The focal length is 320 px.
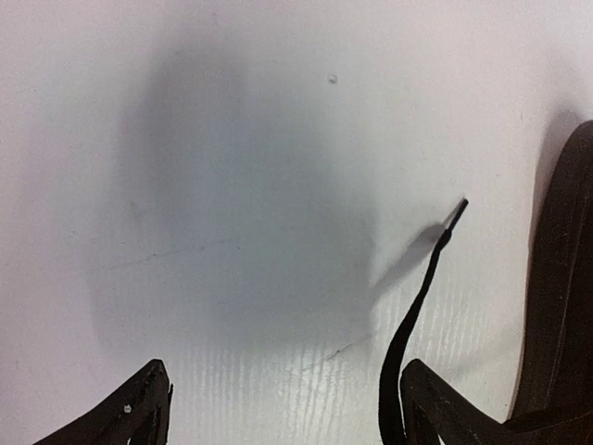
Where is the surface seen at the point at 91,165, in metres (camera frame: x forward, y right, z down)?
(0.120, -0.088, -0.023)

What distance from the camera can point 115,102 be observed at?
12.0 cm

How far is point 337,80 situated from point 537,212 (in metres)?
0.130

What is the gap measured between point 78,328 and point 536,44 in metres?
0.306

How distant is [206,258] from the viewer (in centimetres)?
12.5

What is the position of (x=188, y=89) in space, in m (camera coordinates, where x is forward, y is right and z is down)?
(0.123, -0.043, -0.054)

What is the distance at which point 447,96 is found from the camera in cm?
13.1

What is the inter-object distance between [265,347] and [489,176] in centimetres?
13.3

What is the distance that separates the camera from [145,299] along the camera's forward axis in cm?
12.4

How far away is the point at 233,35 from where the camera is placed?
12.3 cm

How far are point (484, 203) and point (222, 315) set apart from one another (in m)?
0.132

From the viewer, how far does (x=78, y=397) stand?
4.78 inches

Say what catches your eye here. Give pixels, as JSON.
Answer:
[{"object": "lace", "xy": [422, 297]}]

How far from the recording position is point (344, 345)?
13.0 centimetres

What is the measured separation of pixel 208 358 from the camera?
12.6 centimetres
